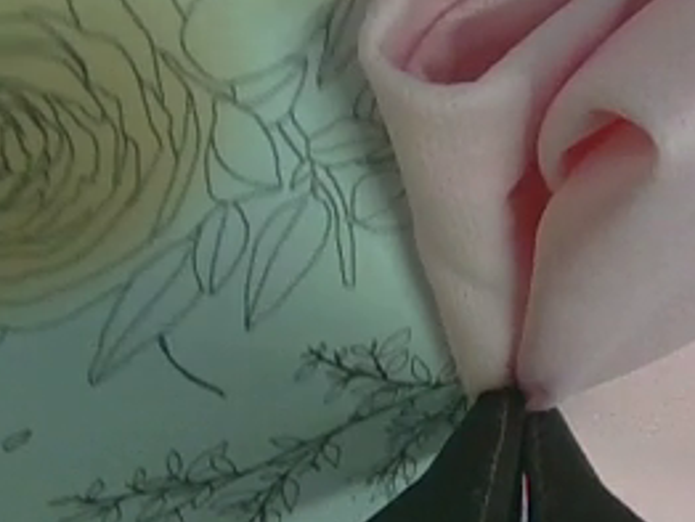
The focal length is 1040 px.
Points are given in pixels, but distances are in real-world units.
The spot at pixel column 587, row 72 and the spot at pixel column 659, row 412 are 7.1 cm apart.
The z-distance from the camera to the spot at pixel column 380, row 486 is 14.8 cm.
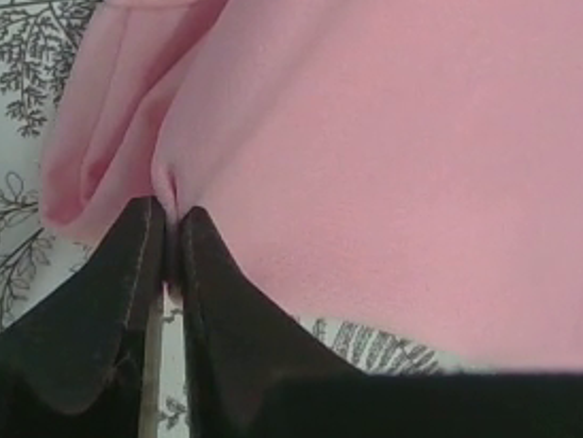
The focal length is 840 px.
The spot at pixel column 45, row 411 and the spot at pixel column 450, row 122 are 16.5 cm apart.
The z-distance from the camera to the spot at pixel column 45, row 411 is 4.1 cm.
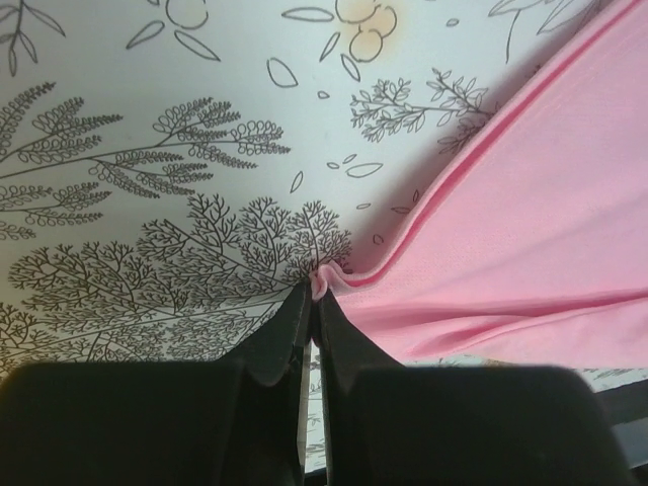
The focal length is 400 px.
The spot at pixel column 66, row 332 and the spot at pixel column 144, row 238 are 5.0 cm apart.
The z-distance from the camera to the spot at pixel column 233, row 21 is 8.4 cm.
